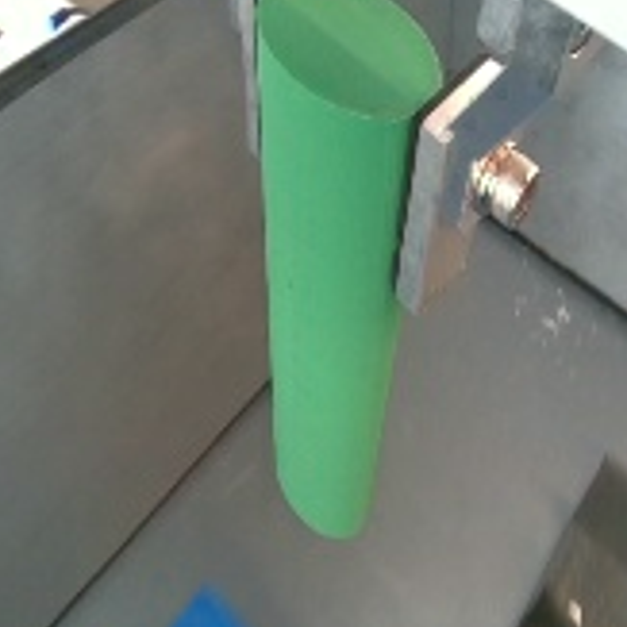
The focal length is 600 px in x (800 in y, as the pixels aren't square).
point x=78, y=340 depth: 37 cm.
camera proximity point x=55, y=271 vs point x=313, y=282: Point x=313, y=282.
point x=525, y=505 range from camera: 41 cm.
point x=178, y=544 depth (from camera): 39 cm.
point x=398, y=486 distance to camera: 41 cm.
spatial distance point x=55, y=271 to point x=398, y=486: 25 cm.
